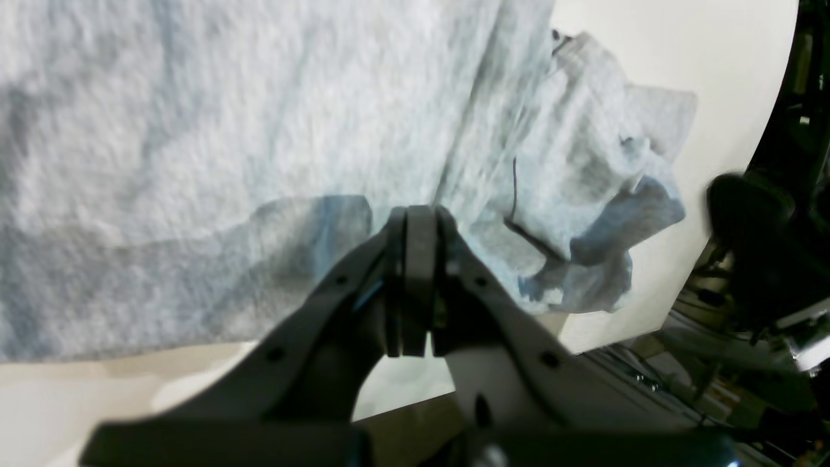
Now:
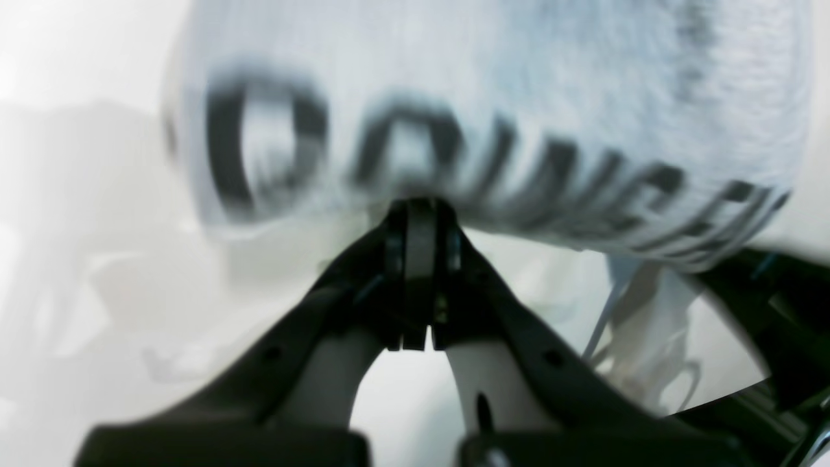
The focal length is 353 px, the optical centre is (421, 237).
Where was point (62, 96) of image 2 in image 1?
out of view
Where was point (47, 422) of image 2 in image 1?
out of view
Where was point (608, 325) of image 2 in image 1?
hidden
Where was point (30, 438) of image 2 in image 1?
out of view
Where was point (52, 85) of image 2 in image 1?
out of view
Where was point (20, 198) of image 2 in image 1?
out of view
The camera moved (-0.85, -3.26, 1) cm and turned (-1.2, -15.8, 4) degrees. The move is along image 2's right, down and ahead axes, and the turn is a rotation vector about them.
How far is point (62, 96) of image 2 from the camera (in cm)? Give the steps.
Match in image 1: out of view, so can't triangulate
Depth by eye: about 10.1 cm
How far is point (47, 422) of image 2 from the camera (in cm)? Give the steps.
Match in image 1: out of view, so can't triangulate
Depth by eye: about 13.0 cm
